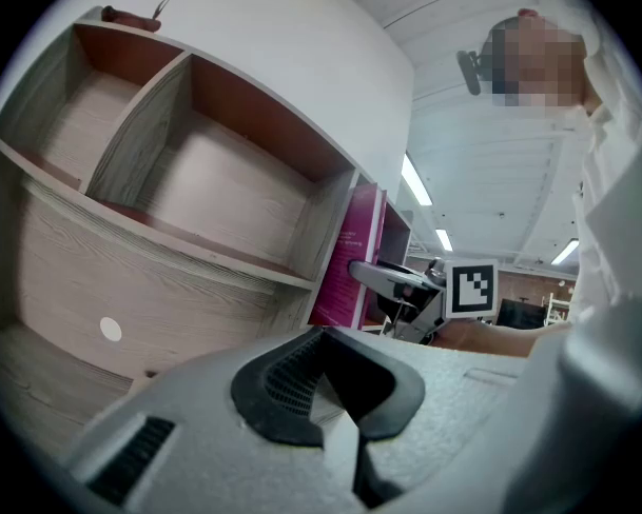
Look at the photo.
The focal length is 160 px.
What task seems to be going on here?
A person seems to be using a hand-held gripper to place a book on a shelf or take one off it.
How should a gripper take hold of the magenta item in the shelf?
Pinch it firmly across its thin side and slide it straight out, keeping clear of the shelf's dividers.
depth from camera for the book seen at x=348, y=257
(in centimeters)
24.7 cm
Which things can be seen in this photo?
A wooden shelf unit, magenta book spines or covers, grippers, a black-and-white square marker, ceiling lights and a person in a white top are in view.
